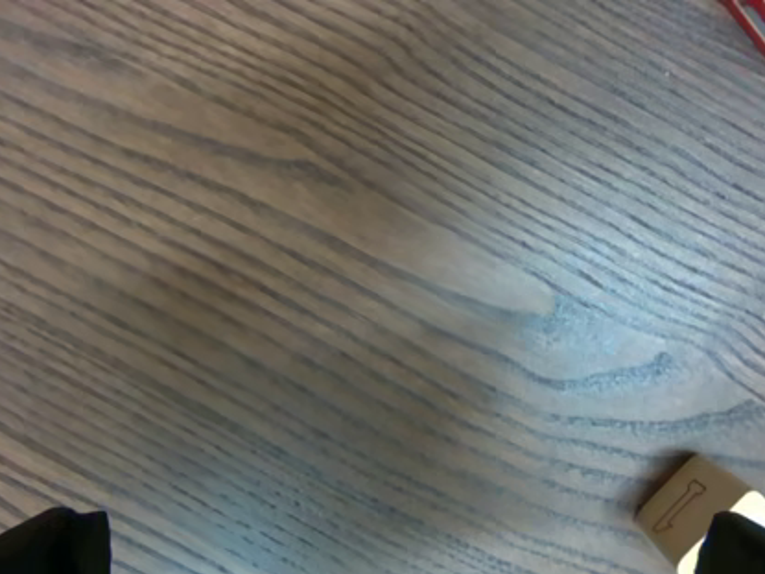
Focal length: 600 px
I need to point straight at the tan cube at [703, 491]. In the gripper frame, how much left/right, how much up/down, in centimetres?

9.0 centimetres right and 3.9 centimetres down.

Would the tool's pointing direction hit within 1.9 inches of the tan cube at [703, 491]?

No.

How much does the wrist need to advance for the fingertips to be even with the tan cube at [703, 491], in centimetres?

Approximately 5.8 centimetres.

